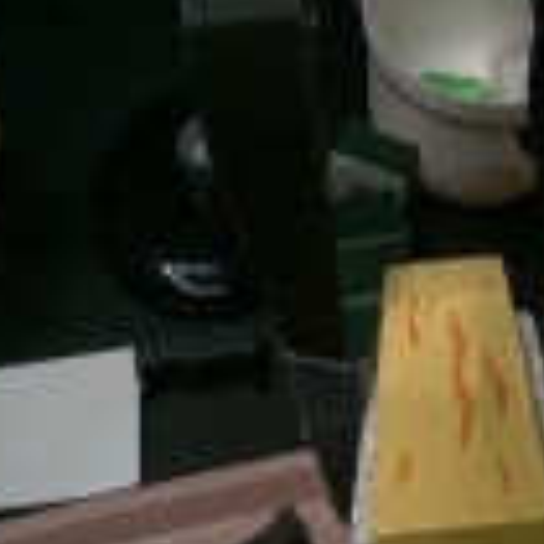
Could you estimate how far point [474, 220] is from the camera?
390 millimetres
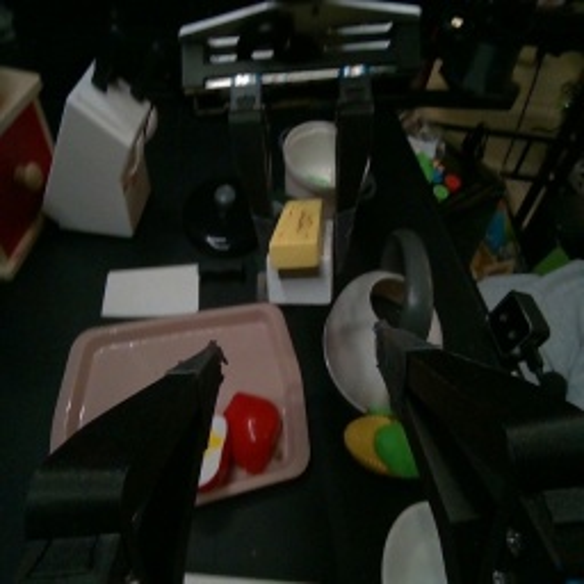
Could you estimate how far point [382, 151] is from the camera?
583 millimetres
